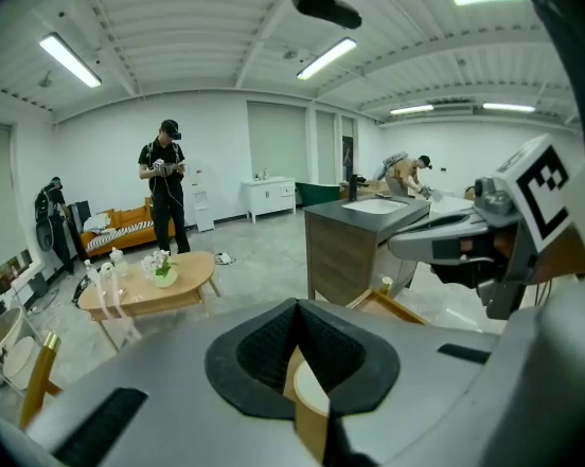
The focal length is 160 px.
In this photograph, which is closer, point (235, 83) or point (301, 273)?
point (301, 273)

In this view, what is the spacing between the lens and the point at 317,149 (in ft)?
12.006

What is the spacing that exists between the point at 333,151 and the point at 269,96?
2.235m

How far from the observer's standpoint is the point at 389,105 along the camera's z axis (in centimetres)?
303.7

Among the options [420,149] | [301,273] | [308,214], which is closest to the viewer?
[308,214]

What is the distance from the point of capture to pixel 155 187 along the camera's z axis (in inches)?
50.80

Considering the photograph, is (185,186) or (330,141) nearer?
(185,186)

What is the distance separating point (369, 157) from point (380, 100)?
1877 millimetres

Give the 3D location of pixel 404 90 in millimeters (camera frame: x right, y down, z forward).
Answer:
(2580, -3258, 2400)

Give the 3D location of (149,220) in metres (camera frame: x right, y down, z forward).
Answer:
(-2.393, -0.182, 2.172)

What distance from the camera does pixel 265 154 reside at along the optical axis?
317.2cm

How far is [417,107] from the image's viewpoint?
8.807 feet

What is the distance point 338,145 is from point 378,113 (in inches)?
77.42

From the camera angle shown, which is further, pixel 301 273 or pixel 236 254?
pixel 236 254

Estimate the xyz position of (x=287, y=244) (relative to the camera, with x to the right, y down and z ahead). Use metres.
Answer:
(-0.063, 0.142, 2.130)

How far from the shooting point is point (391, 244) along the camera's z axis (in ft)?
0.523

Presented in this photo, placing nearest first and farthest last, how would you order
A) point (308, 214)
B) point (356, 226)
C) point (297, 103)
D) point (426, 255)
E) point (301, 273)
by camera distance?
point (426, 255) → point (356, 226) → point (308, 214) → point (301, 273) → point (297, 103)

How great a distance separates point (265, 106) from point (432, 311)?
13.581 ft

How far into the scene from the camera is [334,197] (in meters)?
3.712

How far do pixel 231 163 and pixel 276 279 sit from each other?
2.453 meters

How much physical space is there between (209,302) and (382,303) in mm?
1311

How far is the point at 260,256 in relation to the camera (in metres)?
1.870

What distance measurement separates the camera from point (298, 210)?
3696 millimetres
